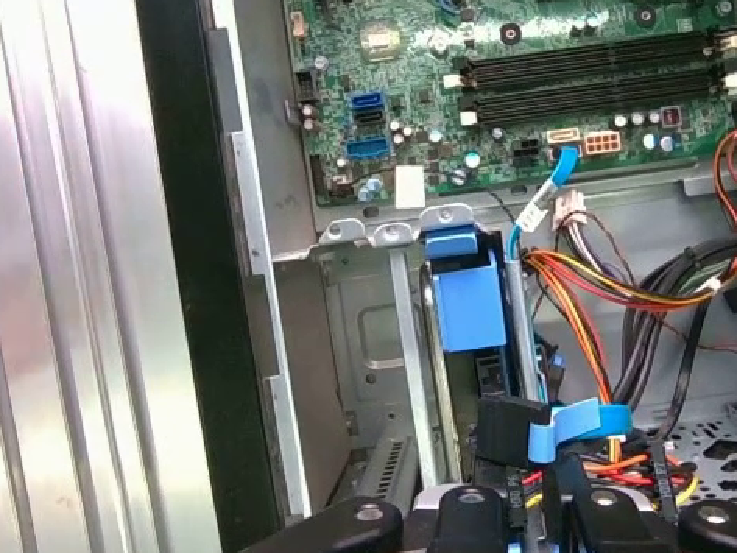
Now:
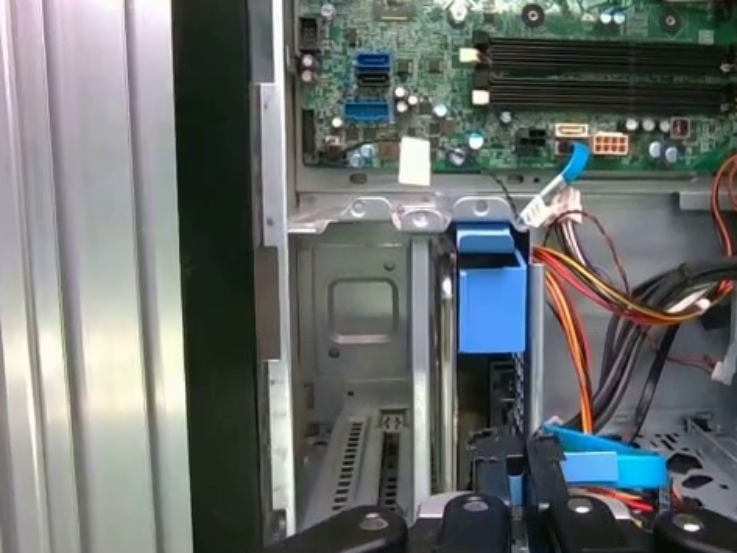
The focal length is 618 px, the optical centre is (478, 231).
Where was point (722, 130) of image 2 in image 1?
[715, 111]
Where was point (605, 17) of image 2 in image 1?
[580, 24]
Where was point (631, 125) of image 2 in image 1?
[620, 121]
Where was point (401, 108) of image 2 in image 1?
[397, 140]
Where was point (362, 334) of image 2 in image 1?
[394, 358]
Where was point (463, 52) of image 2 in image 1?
[446, 78]
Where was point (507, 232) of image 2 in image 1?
[471, 234]
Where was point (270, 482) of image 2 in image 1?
[285, 490]
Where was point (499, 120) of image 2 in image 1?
[492, 137]
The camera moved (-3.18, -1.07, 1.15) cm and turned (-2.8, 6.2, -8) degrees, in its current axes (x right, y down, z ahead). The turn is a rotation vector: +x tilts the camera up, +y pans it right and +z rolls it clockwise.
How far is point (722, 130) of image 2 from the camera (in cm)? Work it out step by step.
Match in image 1: (715, 111)
Lens distortion: small
Corrected for the turn = (715, 111) rotated by (2.8, -6.2, 8) degrees = (659, 113)
Disparity in x = 659 - 722 = -63 px
Pixels from centre = 659 - 478 = 181 px
Depth = (focal length * move right - pixels from centre * move ahead) / disparity = (618 * (-3.18) - 181 * 1.15) / (-63) = (-1965.24 - 208.15) / (-63) = -2173.39 / (-63) = 34.5 cm
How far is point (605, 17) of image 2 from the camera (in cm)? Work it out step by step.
Match in image 1: (580, 24)
Lens distortion: small
Corrected for the turn = (580, 24) rotated by (2.8, -6.2, 8) degrees = (543, 5)
Disparity in x = 543 - 605 = -62 px
Pixels from centre = 543 - 478 = 65 px
Depth = (focal length * move right - pixels from centre * move ahead) / disparity = (618 * (-3.18) - 65 * 1.15) / (-62) = (-1965.24 - 74.75) / (-62) = -2039.99 / (-62) = 32.9 cm
